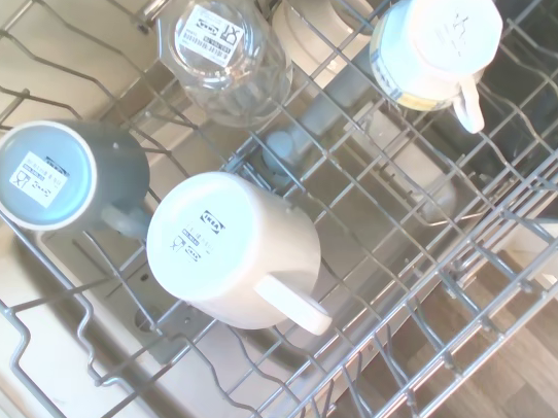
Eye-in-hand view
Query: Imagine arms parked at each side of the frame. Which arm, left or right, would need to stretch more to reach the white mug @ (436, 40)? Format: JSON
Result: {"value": "left"}
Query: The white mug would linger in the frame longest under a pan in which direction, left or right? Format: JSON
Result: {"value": "right"}
